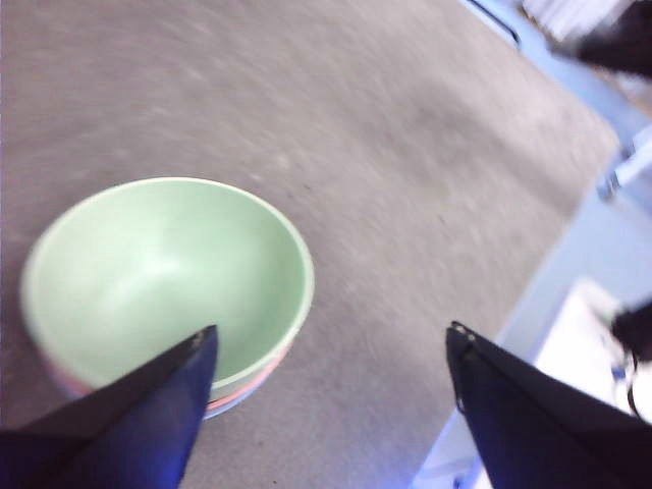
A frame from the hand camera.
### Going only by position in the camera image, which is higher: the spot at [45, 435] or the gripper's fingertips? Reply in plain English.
In the camera image, the gripper's fingertips appear higher than the spot at [45, 435].

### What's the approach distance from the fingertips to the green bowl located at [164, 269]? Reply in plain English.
In the pointing direction, the distance still to close between the jaws and the green bowl located at [164, 269] is 19.7 cm.

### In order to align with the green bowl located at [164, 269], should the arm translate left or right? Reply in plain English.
For alignment with the green bowl located at [164, 269], the direction of travel is left.

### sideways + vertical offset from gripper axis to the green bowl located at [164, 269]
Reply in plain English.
The alignment correction needed for the green bowl located at [164, 269] in the tool frame is 12.4 cm to the left and 6.4 cm down.

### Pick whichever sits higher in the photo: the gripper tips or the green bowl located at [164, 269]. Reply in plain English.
The green bowl located at [164, 269] is higher in the photo.

